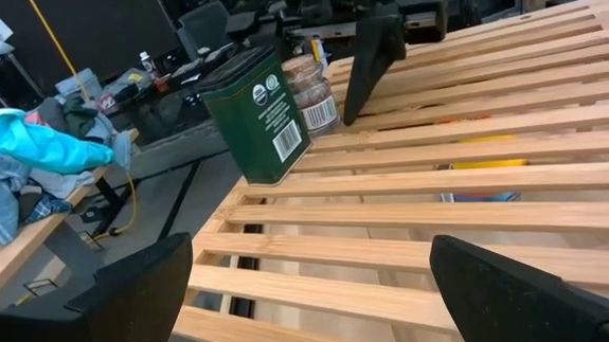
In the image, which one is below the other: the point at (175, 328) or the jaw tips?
the point at (175, 328)
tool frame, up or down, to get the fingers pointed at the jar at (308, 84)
up
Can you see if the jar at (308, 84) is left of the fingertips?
no
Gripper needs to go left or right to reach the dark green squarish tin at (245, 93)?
left
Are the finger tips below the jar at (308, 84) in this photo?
yes
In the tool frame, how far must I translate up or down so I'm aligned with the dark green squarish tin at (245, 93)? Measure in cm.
4.1 up
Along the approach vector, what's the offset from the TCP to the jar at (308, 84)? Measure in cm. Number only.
18.2
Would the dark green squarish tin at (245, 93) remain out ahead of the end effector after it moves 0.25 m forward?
no
